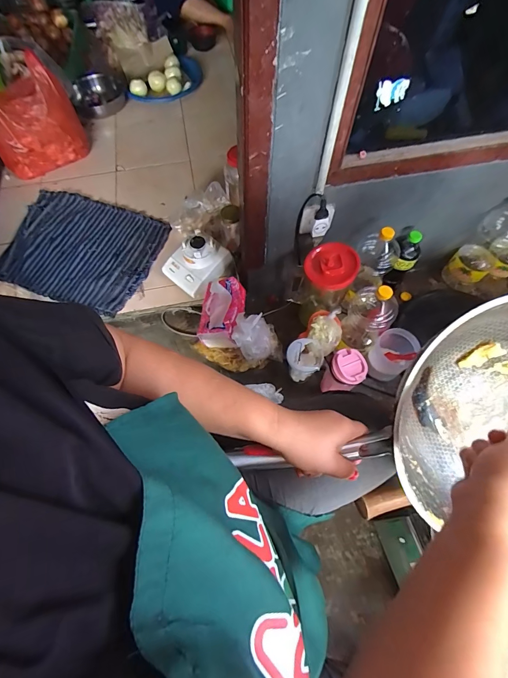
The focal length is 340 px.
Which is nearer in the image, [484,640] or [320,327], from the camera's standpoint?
[484,640]

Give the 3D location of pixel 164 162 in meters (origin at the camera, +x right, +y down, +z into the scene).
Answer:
(-0.333, -0.651, 1.202)

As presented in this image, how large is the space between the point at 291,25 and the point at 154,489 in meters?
0.59

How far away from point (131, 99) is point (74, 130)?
0.28 m

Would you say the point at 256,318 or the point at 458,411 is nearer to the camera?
the point at 458,411

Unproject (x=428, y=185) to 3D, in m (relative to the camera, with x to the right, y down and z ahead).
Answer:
(0.403, -0.357, 0.786)

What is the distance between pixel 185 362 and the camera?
0.39 meters

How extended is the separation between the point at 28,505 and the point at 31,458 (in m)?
0.02

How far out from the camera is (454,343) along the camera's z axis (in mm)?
449

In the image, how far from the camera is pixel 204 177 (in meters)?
1.18

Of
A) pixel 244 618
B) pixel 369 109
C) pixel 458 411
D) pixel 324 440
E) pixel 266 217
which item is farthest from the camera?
pixel 266 217

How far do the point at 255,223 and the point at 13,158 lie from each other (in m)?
0.91

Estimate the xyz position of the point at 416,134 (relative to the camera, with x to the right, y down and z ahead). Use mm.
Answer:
(332, -421, 690)

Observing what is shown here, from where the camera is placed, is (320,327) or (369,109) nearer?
(369,109)

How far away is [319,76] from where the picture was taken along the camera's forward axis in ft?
1.69

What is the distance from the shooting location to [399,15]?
491 mm

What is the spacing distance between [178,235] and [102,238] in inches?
10.05

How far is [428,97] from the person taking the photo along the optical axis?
2.050 ft

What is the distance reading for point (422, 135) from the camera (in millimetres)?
695

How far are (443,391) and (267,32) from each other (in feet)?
1.83

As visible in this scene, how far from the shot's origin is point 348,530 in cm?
79.7

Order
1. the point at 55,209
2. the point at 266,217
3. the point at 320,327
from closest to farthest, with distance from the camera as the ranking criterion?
the point at 266,217, the point at 320,327, the point at 55,209

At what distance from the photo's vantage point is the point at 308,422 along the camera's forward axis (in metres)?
0.37
